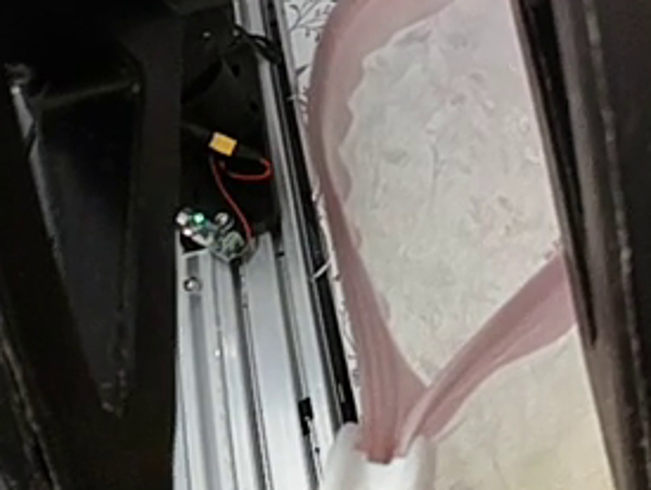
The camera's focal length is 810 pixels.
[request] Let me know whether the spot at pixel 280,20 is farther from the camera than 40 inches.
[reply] no
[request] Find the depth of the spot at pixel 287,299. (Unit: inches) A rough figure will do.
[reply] approximately 19 inches
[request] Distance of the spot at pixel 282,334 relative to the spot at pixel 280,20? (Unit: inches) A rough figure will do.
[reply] approximately 12 inches
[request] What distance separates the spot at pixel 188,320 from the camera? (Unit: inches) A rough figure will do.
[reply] approximately 20 inches
